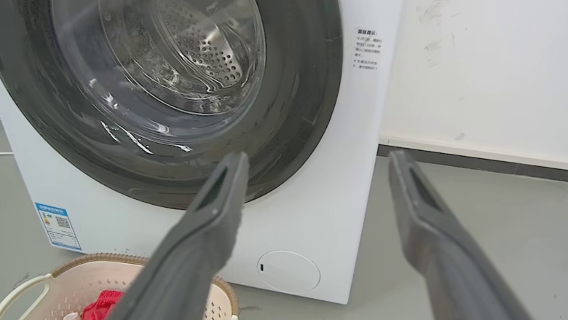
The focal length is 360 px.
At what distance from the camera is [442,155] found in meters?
1.115

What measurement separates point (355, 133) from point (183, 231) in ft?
1.362

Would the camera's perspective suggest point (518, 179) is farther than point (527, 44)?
Yes

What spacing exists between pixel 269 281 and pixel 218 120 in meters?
0.321

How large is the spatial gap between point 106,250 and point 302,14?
2.021 feet

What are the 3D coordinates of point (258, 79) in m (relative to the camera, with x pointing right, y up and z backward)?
(-0.035, 0.109, -0.486)

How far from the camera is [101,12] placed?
527 mm

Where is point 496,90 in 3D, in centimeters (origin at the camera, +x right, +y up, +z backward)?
(60.2, 19.6, -97.5)

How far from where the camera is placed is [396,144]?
1.118m

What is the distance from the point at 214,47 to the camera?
523 millimetres

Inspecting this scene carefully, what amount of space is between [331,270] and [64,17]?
0.570 metres

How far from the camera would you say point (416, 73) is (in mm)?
1004

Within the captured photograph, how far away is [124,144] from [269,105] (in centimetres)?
24.8

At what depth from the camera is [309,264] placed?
0.641 meters

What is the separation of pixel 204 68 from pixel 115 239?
0.393 metres

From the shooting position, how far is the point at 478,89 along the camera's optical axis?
985mm

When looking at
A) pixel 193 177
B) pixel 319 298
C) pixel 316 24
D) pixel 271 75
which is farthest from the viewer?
pixel 319 298

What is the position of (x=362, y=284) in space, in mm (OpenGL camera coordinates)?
(162, -259, -753)

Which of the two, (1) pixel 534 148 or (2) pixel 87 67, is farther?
(1) pixel 534 148

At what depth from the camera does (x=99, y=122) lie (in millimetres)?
565

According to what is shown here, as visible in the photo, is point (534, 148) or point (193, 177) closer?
point (193, 177)

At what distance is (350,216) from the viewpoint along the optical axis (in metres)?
0.562

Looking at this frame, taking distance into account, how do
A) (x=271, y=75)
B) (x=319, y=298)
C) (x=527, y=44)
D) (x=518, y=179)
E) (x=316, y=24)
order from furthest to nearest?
1. (x=518, y=179)
2. (x=527, y=44)
3. (x=319, y=298)
4. (x=271, y=75)
5. (x=316, y=24)
